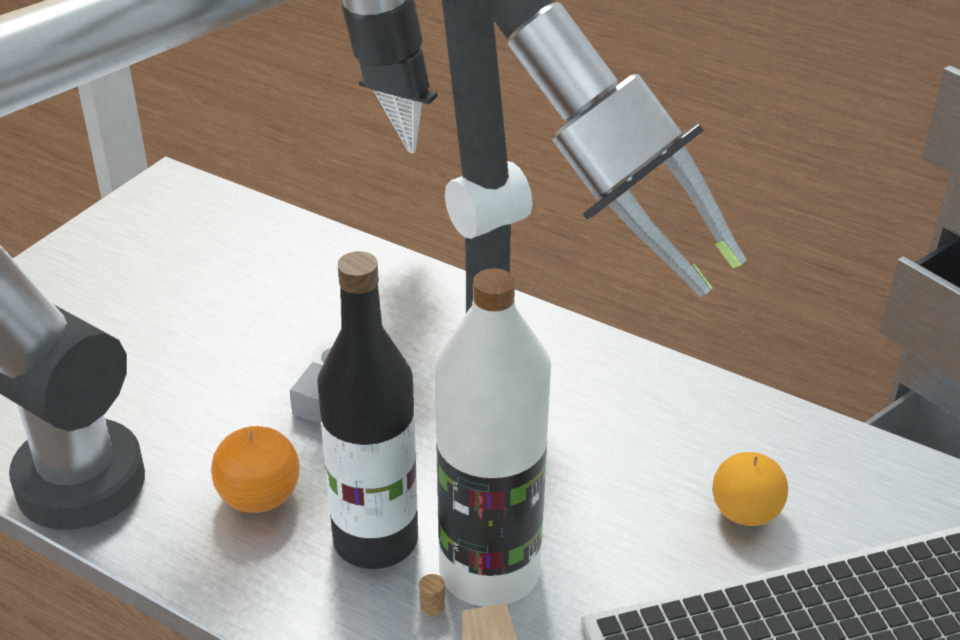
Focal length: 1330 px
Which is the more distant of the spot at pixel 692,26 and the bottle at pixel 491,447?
spot at pixel 692,26

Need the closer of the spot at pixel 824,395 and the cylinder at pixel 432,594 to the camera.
cylinder at pixel 432,594

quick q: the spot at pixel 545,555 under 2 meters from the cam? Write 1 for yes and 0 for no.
1

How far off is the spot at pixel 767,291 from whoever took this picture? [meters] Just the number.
2.64

